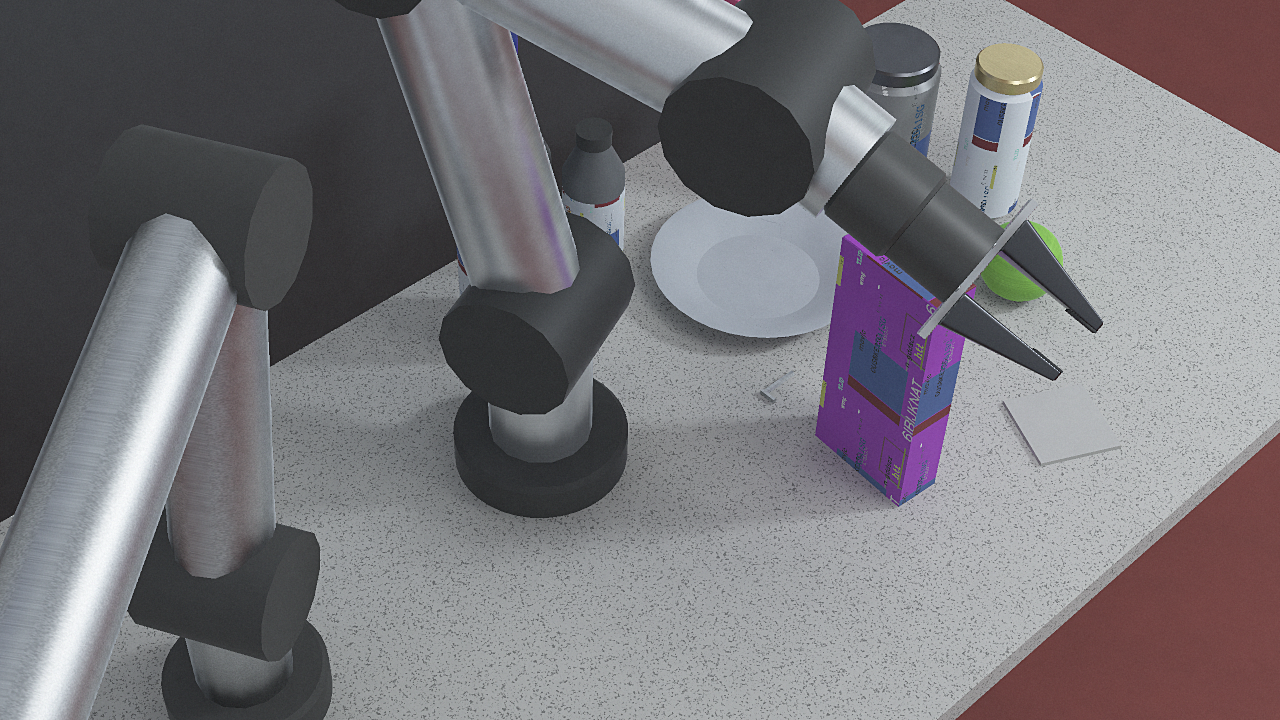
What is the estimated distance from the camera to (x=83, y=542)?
87.7 centimetres

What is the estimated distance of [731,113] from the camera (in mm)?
1101

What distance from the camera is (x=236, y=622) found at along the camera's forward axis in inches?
44.94

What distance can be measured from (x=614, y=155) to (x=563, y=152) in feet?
2.167

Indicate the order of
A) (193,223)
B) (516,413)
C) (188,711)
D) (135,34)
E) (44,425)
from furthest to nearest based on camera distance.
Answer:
(44,425) > (135,34) > (516,413) > (188,711) > (193,223)

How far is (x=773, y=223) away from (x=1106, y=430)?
34.6cm

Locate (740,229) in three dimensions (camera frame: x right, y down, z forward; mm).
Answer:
(88, -115, 1625)

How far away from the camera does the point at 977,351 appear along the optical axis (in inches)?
60.43

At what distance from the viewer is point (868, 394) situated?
54.22 inches

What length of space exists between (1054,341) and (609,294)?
0.434 metres

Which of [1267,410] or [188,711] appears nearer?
[188,711]

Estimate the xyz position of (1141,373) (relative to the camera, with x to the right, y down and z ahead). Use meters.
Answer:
(0.413, 0.011, 1.522)

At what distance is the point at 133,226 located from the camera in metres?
0.997

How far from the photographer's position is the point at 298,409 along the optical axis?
57.89 inches

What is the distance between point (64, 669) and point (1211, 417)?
3.190 ft

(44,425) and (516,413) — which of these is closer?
(516,413)

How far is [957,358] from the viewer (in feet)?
4.361
